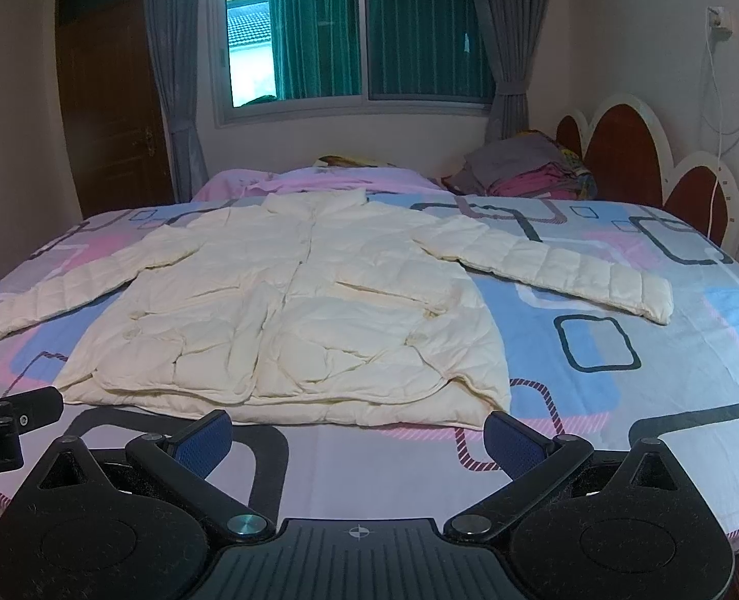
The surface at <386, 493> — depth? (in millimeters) The camera is 268mm from the surface at <386, 493>.
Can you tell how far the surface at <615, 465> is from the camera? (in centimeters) It's about 7.3cm away.
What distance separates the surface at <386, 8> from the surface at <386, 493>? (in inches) It comes to 91.2in.
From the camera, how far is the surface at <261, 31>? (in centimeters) The surface at <261, 31> sits about 178.0cm away.
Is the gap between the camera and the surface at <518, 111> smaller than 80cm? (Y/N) N
